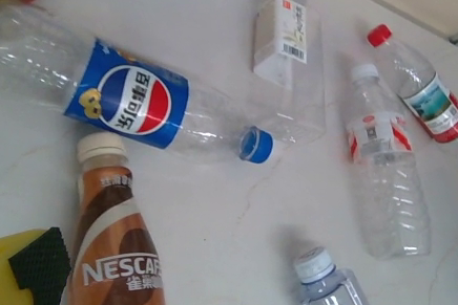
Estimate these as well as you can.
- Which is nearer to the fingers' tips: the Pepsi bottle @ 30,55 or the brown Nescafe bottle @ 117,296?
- Looks like the brown Nescafe bottle.
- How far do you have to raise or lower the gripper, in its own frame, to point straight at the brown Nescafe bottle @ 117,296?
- Go 125 mm down.
